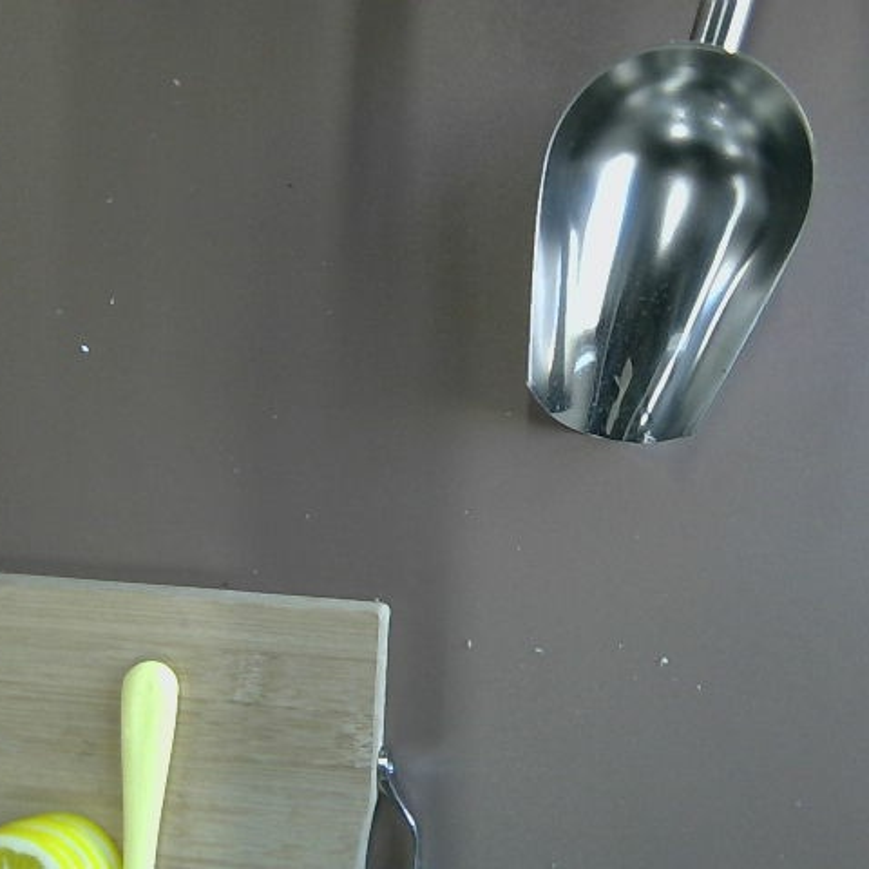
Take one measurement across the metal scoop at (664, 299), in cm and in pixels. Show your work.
Real size ≈ 14.8 cm
Edges: (651, 443), (690, 37)
Size in the image = √((690 - 651)² + (443 - 37)²) = 408 px
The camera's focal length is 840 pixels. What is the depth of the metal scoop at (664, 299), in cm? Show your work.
Distance = focal length × real size / size in the image = 840 × 14.8 / 408 = 30.5 cm
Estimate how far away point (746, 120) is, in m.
0.298
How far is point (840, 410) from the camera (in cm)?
33.6
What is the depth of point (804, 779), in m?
0.340
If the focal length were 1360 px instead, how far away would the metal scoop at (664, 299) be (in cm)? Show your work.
Distance = focal length × real size / size in the image = 1360 × 14.8 / 408 = 49.3 cm
